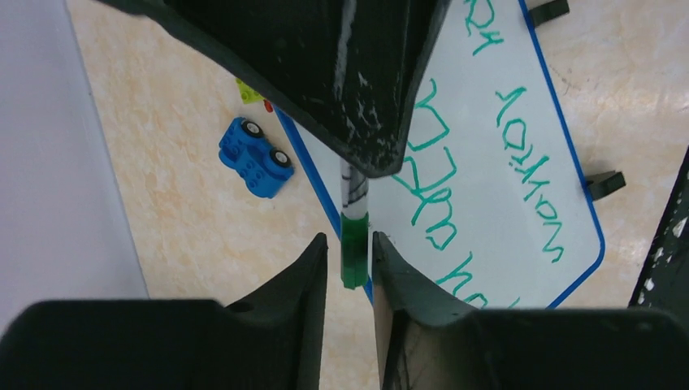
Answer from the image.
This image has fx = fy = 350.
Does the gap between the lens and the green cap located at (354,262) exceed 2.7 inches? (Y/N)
Y
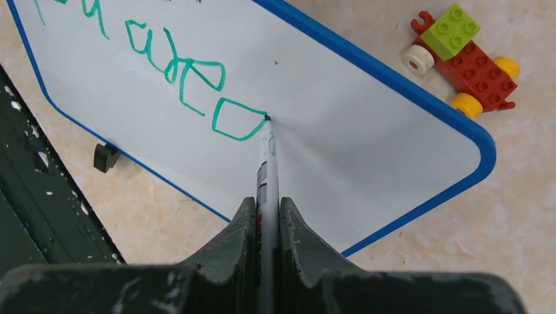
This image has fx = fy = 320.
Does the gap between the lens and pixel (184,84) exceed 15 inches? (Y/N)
N
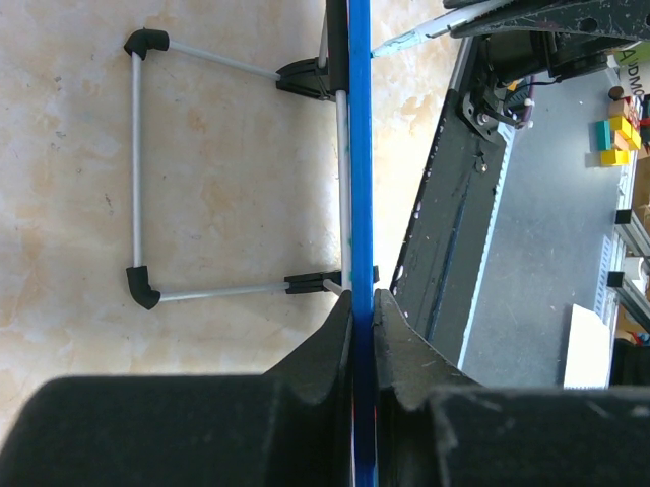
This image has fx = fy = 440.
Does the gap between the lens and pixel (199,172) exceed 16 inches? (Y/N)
N
